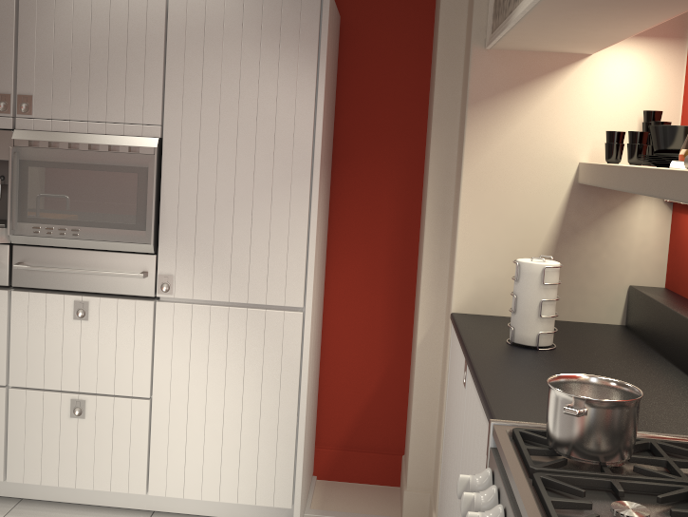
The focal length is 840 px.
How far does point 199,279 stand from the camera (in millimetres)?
3452

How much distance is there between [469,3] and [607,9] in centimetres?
129

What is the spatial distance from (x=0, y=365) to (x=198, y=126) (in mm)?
1327

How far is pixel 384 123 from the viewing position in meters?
4.06

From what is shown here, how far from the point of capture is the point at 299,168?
133 inches

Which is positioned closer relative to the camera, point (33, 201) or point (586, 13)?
point (586, 13)

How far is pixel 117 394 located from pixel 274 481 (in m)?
0.75

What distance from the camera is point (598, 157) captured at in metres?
3.34

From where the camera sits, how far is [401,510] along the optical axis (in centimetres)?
392

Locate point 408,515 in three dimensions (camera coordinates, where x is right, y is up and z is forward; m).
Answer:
(0.29, -1.14, 3.83)

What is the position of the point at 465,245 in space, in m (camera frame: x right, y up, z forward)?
(0.49, 0.05, 3.41)

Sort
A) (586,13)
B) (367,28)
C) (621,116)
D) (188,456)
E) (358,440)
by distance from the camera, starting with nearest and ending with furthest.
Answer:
(586,13) < (621,116) < (188,456) < (367,28) < (358,440)

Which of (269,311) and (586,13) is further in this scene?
(269,311)

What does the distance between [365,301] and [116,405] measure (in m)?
1.31

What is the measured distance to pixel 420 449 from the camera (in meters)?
3.81

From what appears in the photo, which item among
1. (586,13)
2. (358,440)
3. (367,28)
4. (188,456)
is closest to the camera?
(586,13)

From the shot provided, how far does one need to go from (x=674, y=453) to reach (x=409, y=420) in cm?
207

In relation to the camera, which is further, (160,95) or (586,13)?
(160,95)

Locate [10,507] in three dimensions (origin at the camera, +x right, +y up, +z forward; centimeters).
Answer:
(-146, -109, 369)

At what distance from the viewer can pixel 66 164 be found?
340 centimetres

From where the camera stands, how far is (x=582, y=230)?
3.38 metres

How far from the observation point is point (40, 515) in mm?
3636

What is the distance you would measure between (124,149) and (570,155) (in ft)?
5.86
